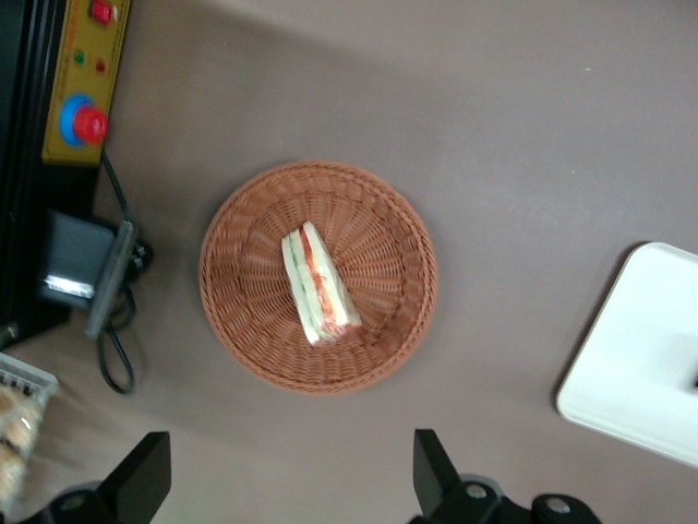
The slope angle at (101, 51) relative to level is 90°.
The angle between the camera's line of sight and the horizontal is 79°.
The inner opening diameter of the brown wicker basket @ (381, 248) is 0.274 m.
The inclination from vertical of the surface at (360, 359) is 38°.
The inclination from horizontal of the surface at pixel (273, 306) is 3°.
